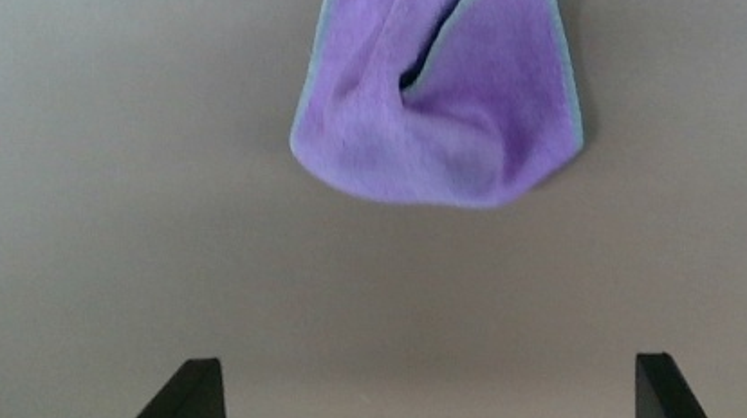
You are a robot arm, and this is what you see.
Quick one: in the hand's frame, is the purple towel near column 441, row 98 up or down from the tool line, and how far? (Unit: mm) up: 46
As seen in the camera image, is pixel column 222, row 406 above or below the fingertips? below
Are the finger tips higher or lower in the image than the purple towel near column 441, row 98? lower
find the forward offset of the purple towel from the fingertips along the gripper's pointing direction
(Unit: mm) 164
